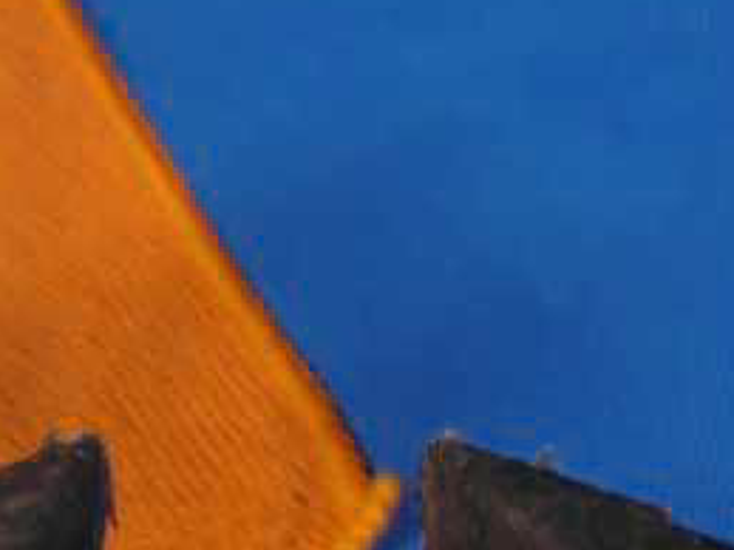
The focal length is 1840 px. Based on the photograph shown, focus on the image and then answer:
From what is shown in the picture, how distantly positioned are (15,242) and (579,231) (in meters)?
0.079

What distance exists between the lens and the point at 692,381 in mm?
254

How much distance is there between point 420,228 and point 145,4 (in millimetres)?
54

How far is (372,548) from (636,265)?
0.054m

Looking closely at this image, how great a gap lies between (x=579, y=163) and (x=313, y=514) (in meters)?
0.064

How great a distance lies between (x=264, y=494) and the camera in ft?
0.804

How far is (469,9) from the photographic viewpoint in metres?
0.275

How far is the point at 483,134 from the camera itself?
26.7cm

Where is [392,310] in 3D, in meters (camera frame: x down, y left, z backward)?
(0.005, -0.003, -0.256)

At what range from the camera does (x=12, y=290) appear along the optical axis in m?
0.253

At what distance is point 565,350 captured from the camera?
255mm

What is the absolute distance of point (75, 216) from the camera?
10.17 inches

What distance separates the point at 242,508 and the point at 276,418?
0.014 meters

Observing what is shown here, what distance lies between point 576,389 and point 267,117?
0.059 metres

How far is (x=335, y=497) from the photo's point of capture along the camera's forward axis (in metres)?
0.246

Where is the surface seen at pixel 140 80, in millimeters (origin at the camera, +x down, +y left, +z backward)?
(-28, 33, -268)

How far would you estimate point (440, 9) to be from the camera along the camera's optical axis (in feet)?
0.902

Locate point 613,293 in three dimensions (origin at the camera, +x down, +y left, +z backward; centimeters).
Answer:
(0.3, -3.4, -25.9)
